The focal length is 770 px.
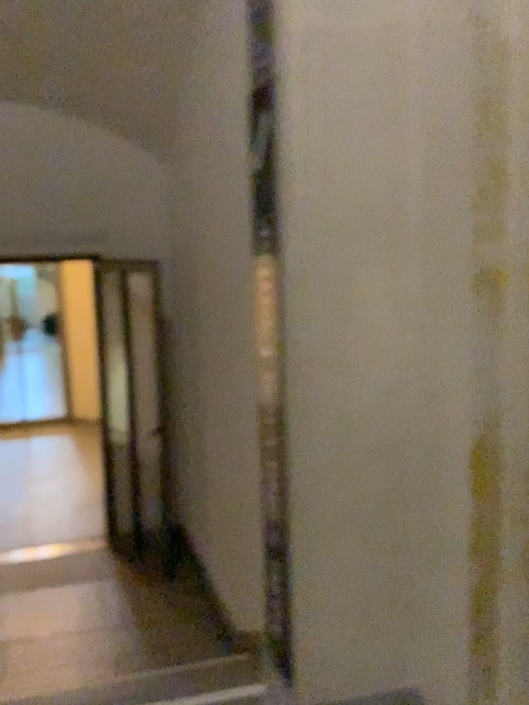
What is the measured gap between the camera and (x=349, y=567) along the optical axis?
1.91 meters

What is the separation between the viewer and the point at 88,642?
14.6 feet

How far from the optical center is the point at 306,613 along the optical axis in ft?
6.18

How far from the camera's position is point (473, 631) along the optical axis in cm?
173

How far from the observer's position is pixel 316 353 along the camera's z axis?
1805mm

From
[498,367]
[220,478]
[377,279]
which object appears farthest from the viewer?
[220,478]

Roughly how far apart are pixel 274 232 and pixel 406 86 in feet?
1.45

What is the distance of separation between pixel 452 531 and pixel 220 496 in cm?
262

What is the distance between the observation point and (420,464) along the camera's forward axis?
6.11 ft

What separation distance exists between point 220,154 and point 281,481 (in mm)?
2628

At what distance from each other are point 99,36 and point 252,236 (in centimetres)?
319

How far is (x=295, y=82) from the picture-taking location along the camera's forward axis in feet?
5.56

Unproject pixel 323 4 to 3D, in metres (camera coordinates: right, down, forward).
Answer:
(0.13, -0.76, 1.70)

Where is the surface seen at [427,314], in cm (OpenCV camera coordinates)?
(38, -9, 179)

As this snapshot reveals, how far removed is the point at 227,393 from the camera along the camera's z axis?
394cm

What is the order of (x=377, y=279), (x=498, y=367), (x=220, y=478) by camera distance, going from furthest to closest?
(x=220, y=478) > (x=377, y=279) > (x=498, y=367)

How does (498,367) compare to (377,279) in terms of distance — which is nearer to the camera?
(498,367)

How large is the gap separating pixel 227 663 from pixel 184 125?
2.96m

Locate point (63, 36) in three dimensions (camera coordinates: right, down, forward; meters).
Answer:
(-1.18, -1.86, 4.59)

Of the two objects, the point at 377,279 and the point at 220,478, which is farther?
the point at 220,478

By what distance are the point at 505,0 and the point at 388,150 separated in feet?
1.31

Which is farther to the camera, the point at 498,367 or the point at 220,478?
the point at 220,478

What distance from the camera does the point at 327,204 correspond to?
69.5 inches
